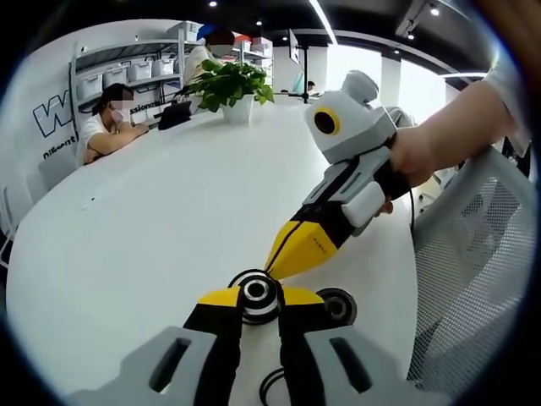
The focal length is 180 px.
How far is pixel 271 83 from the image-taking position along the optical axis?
3831mm

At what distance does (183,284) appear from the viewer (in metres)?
0.149

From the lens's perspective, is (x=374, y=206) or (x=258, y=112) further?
(x=258, y=112)

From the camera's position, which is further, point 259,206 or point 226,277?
point 259,206

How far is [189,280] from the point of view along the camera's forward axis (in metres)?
0.153

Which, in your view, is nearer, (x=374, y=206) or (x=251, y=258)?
(x=374, y=206)

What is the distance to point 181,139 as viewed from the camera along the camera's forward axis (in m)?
0.566

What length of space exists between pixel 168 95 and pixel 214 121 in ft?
7.425

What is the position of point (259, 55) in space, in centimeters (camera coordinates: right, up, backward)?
(-21.3, 338.0, -294.6)

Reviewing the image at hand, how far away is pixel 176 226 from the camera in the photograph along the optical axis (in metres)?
0.213

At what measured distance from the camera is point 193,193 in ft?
0.900

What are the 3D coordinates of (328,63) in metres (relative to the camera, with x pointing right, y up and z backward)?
(1.688, 4.029, -3.655)

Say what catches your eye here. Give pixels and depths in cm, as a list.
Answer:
- potted plant [229,80]: 56.5 cm
- small metal wheel [259,305]: 12.0 cm

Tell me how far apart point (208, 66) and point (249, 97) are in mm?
246

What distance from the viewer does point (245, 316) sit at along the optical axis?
4.63 inches

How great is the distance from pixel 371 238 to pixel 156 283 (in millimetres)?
251

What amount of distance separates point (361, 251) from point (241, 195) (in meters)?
0.184

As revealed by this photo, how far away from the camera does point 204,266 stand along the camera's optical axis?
167 millimetres
